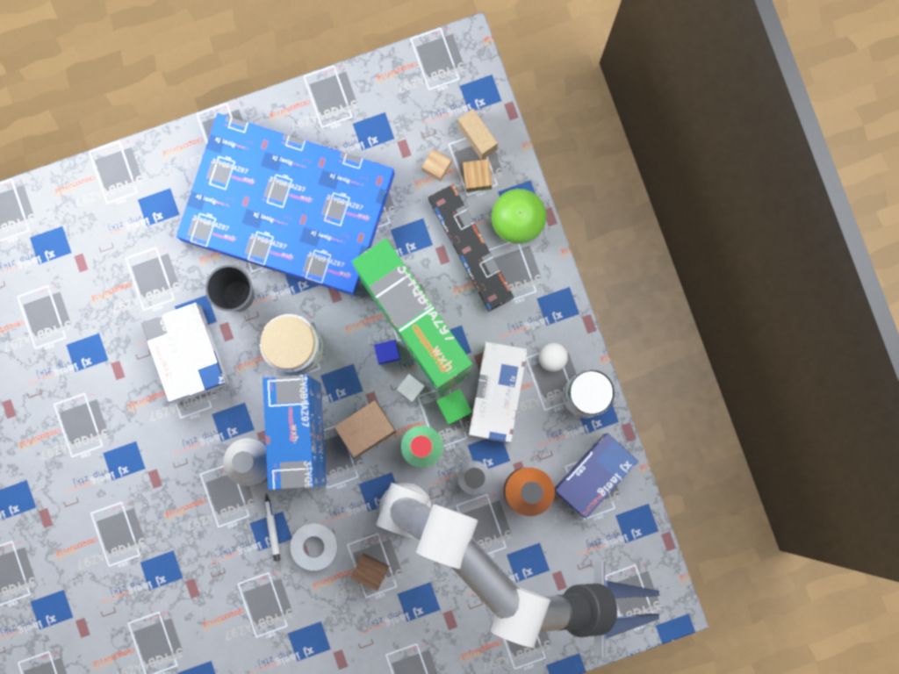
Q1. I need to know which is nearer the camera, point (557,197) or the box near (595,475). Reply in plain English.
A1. The box near (595,475) is in front.

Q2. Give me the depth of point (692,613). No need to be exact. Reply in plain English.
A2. Somewhere near 8 feet.

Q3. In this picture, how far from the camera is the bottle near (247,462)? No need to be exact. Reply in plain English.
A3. The depth is 8 feet.

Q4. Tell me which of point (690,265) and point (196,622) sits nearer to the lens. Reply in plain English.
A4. Point (196,622) is nearer.

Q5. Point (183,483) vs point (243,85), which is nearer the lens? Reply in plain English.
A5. That would be point (183,483).

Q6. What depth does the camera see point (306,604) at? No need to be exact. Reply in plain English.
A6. Estimated at 8 feet.

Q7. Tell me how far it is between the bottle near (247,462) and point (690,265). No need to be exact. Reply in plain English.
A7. I get 4 feet.

